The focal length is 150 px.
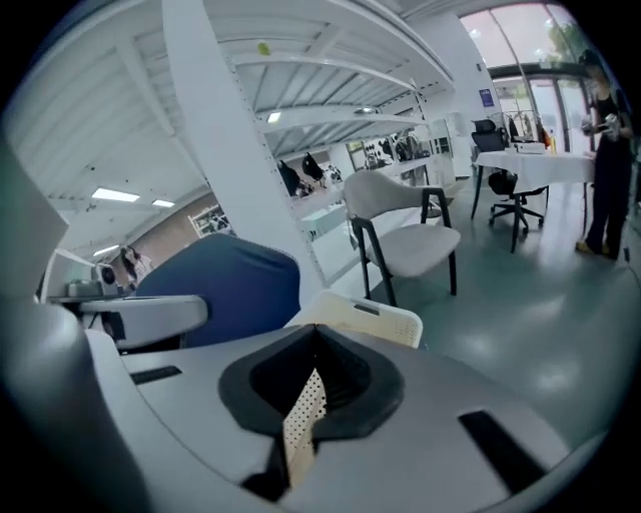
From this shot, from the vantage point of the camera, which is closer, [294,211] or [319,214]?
[294,211]

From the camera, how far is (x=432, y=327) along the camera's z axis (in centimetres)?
65.8

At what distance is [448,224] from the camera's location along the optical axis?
24.53 inches

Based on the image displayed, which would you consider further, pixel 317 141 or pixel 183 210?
pixel 183 210

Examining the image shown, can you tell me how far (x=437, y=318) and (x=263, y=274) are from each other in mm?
910

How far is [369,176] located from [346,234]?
0.583 metres

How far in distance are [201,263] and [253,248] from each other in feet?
0.449

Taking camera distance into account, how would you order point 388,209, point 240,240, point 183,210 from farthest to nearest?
1. point 183,210
2. point 388,209
3. point 240,240

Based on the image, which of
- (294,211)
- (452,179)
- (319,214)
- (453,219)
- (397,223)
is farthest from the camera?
(452,179)

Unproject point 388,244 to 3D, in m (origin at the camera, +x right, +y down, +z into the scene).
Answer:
(0.327, -0.035, 0.689)

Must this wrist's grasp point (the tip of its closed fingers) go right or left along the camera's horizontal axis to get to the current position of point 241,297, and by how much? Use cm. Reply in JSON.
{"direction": "left", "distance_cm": 19.6}

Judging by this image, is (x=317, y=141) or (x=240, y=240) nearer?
(x=240, y=240)

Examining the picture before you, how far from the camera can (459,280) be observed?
2.649 ft

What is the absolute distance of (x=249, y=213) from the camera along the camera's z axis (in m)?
0.491

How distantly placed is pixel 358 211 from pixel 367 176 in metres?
0.251

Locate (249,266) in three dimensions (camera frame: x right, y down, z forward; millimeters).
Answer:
(-184, 36, 379)

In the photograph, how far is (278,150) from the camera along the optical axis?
3.247 ft

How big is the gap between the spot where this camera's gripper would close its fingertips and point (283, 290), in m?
0.337

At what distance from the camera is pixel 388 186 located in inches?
30.15

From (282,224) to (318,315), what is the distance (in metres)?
0.352

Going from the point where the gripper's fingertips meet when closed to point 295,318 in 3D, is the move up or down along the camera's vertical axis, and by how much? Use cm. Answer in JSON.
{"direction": "down", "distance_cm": 9.9}

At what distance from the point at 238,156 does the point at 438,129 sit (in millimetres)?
4656

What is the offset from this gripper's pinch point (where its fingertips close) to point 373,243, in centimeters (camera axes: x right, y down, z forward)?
(20.1, -8.3, 42.7)

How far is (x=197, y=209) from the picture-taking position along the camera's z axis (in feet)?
13.710

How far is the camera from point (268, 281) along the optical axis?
0.401m

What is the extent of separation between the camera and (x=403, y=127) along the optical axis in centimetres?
125.9

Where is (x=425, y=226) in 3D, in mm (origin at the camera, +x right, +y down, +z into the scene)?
(552, -133, 698)
